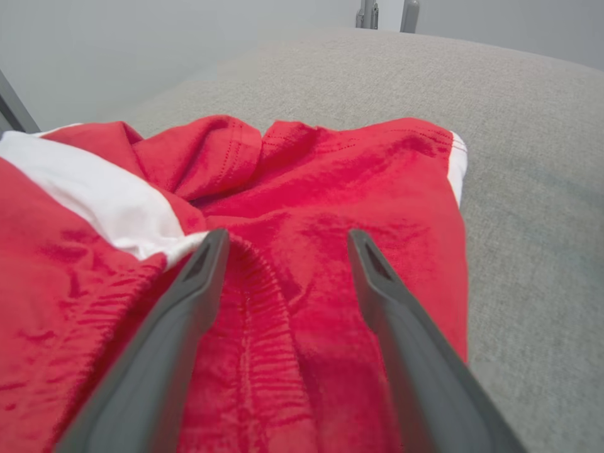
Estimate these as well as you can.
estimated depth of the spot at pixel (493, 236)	16 centimetres
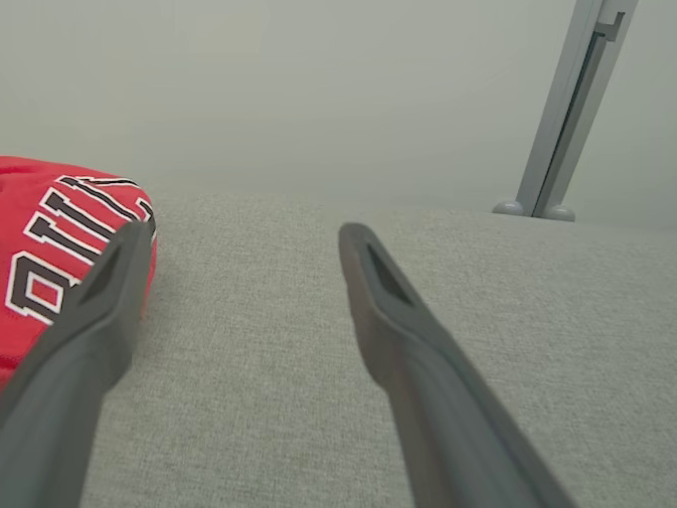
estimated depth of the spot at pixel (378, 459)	22 centimetres
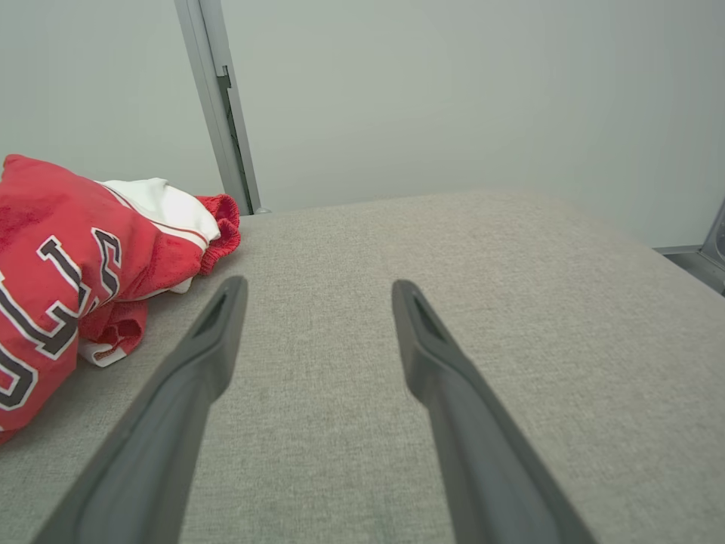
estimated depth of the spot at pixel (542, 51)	61 centimetres
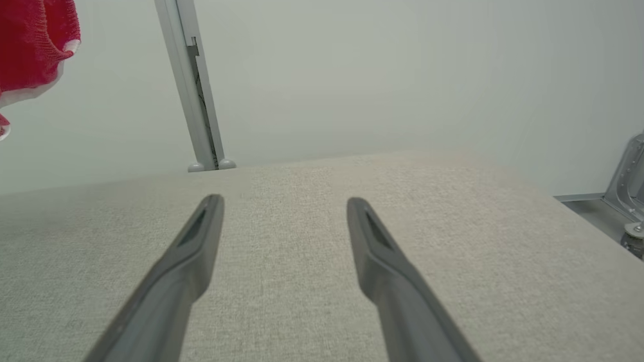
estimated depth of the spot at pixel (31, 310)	20 centimetres
